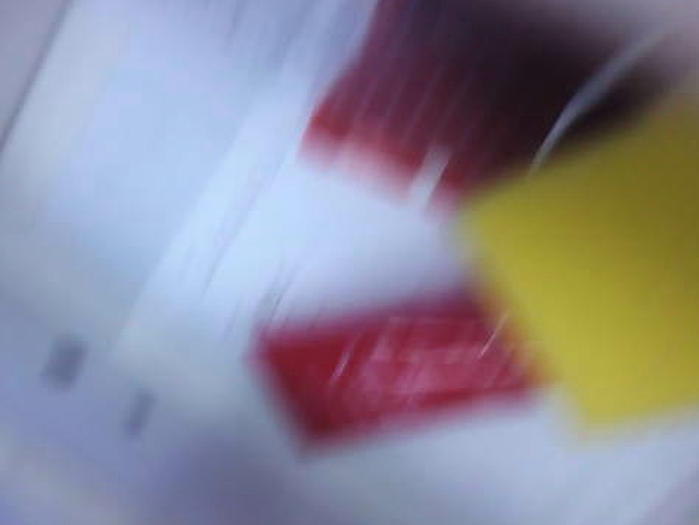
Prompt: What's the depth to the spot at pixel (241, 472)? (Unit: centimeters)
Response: Roughly 24.7 centimeters.

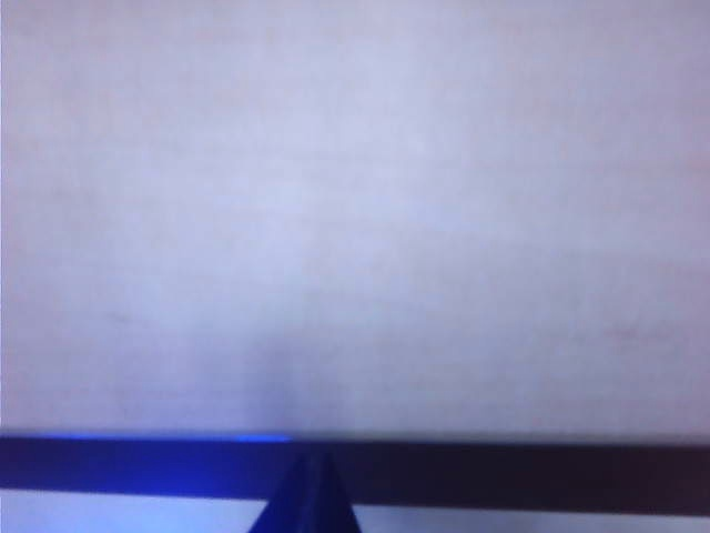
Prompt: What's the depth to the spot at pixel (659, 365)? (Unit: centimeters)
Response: Roughly 7.4 centimeters.

